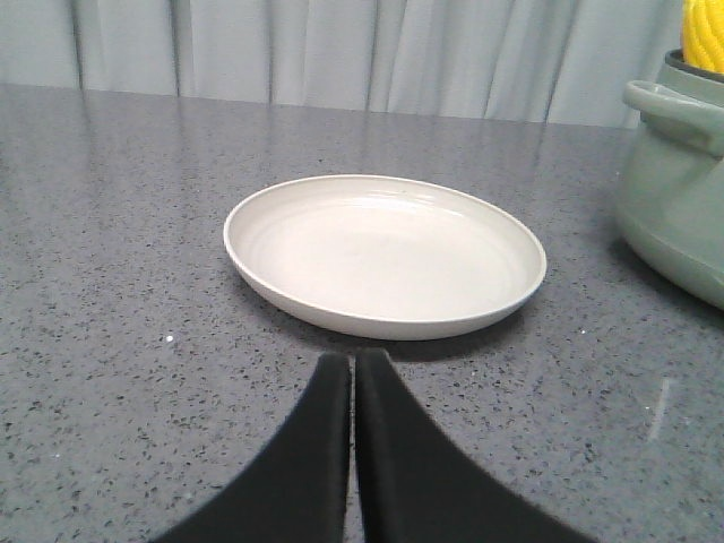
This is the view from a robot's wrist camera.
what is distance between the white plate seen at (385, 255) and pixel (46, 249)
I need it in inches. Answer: About 8.4 inches.
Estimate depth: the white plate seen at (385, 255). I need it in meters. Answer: 0.367 meters, roughly.
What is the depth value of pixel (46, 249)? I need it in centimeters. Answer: Depth: 35.6 centimeters.
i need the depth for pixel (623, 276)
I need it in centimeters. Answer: Somewhere near 37.8 centimeters.
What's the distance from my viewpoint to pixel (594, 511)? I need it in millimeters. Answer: Roughly 212 millimeters from the viewpoint.
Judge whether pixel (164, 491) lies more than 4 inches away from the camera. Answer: Yes.
